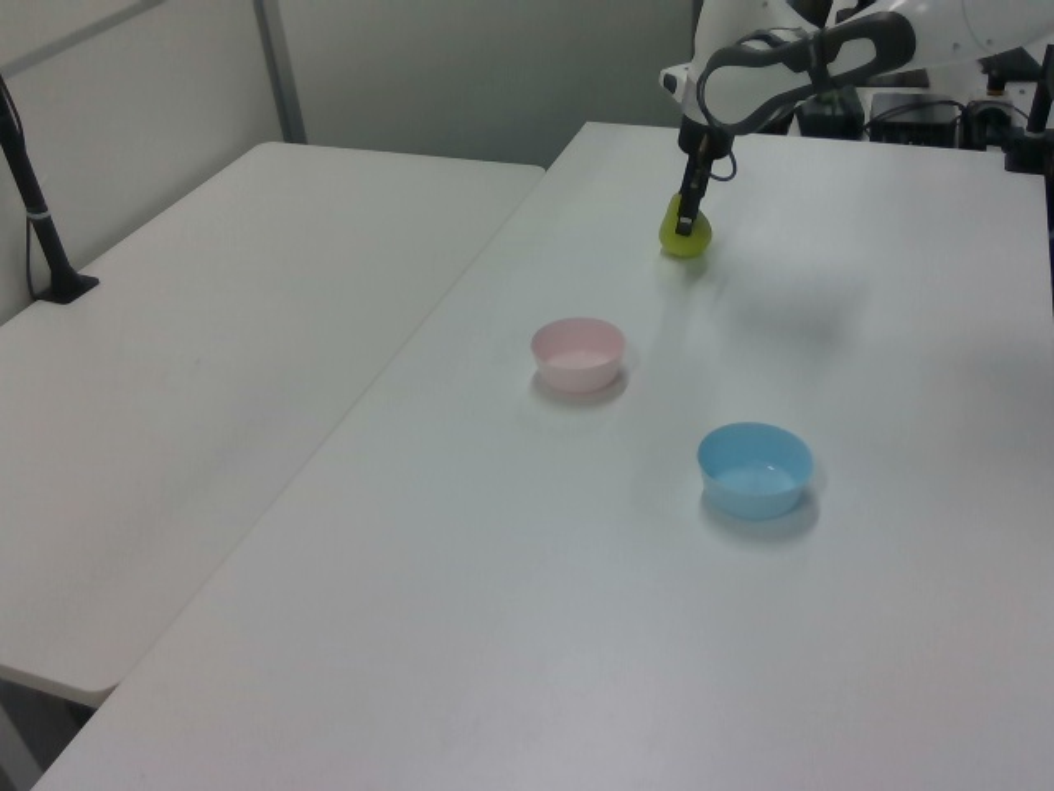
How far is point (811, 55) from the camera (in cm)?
107.5
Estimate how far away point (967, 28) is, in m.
0.994
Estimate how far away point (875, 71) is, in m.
1.046
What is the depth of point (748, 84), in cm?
112.9
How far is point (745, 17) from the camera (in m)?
1.199
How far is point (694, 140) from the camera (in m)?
1.335
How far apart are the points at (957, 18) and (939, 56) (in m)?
0.043
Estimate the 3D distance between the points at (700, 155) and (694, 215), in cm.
8.2
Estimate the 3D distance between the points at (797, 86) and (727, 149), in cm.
24.6
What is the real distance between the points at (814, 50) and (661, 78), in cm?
31.8
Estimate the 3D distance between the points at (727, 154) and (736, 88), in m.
0.218
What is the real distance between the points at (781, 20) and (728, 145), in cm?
19.2
